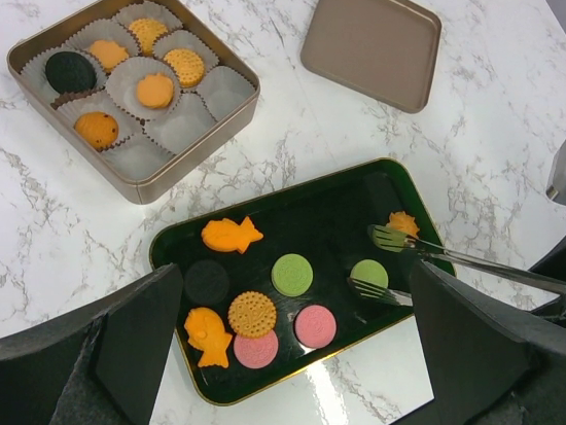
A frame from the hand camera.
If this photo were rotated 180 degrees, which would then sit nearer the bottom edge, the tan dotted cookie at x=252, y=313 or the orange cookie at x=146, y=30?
the orange cookie
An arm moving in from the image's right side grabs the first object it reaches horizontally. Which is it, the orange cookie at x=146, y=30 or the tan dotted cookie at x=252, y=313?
the tan dotted cookie
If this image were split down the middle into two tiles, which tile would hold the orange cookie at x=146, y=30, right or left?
left
